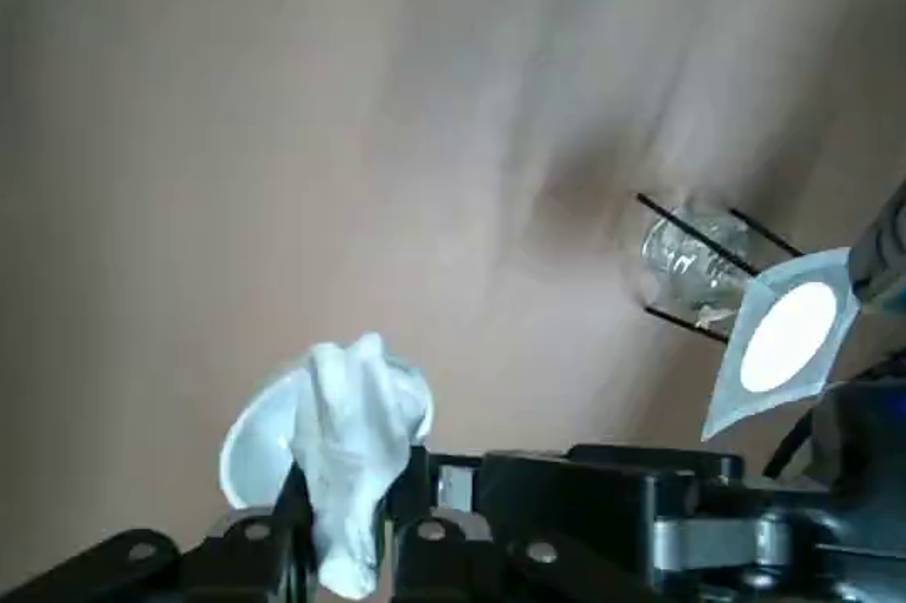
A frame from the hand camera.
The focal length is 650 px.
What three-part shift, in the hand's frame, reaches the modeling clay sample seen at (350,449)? I'd say 2 mm to the left, 16 mm up and 20 mm back.
